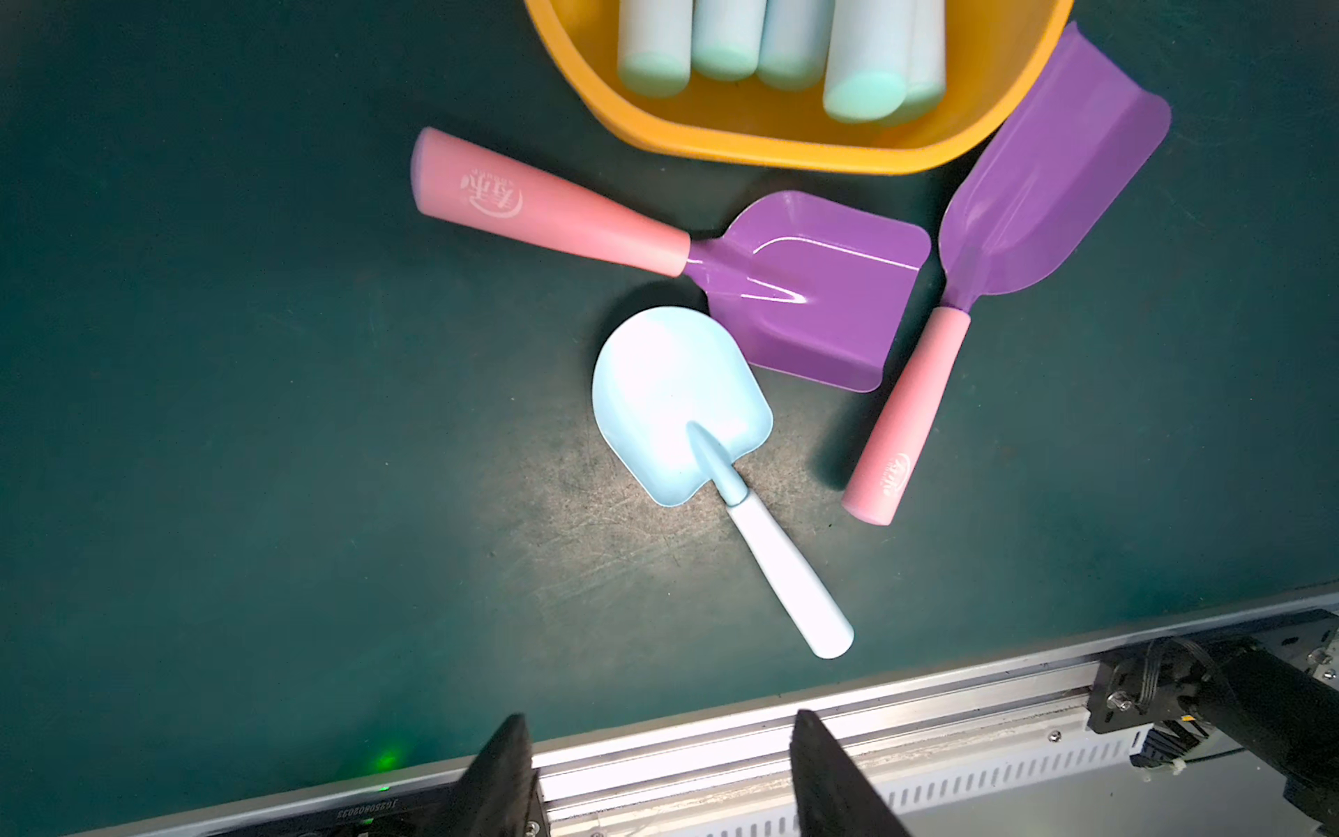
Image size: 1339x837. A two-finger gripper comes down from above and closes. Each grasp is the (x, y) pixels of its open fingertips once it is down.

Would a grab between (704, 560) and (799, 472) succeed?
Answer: Yes

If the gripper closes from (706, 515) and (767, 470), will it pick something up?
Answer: Yes

